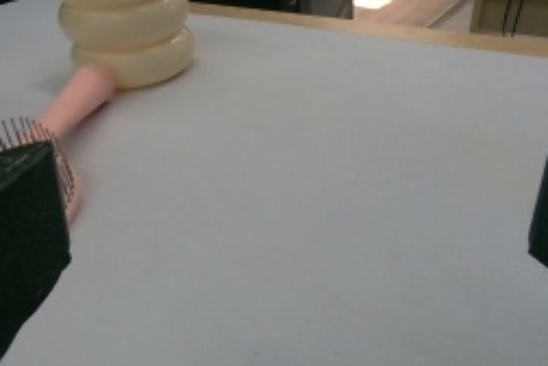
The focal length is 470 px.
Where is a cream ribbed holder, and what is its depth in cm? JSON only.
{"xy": [120, 9], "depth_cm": 34.5}
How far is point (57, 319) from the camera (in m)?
0.188
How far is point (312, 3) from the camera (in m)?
1.799
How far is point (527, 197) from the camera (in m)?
0.224
